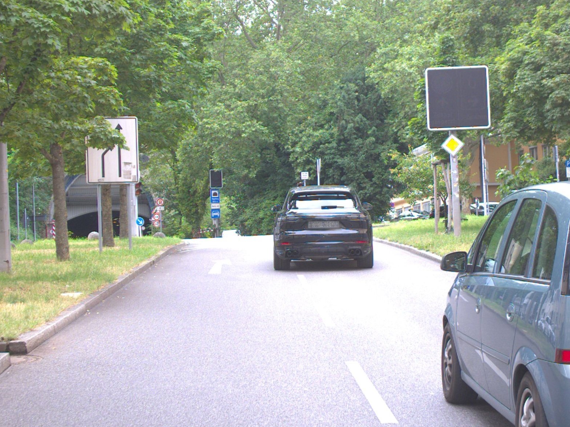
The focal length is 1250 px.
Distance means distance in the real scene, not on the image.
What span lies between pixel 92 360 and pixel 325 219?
12400 mm

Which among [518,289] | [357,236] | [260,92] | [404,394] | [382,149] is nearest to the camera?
[518,289]

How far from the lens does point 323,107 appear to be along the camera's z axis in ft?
241

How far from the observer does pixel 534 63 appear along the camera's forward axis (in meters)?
31.3

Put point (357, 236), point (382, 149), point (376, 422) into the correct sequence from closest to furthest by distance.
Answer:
point (376, 422)
point (357, 236)
point (382, 149)

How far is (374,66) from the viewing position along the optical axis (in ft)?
233

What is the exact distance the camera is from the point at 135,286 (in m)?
20.9

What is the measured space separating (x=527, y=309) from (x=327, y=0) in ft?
222

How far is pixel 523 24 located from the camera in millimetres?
37482

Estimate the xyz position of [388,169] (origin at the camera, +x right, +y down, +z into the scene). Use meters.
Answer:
(5.65, -2.39, 68.36)

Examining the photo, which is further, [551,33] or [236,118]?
[236,118]

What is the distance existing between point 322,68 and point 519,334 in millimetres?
69652

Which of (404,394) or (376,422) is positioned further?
(404,394)

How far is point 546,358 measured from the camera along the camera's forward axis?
20.1 ft

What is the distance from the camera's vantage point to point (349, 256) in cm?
2370

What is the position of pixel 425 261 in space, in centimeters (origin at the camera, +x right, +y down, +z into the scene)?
(305, 105, 2723)

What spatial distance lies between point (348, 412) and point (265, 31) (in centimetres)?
6855

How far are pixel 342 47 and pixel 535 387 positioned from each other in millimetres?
68444

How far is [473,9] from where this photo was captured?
128 feet

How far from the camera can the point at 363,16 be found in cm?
7146

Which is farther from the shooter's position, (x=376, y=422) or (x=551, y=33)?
(x=551, y=33)

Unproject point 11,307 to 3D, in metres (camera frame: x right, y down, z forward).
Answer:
(-3.43, 1.17, 15.70)

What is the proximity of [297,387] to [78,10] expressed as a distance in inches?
322
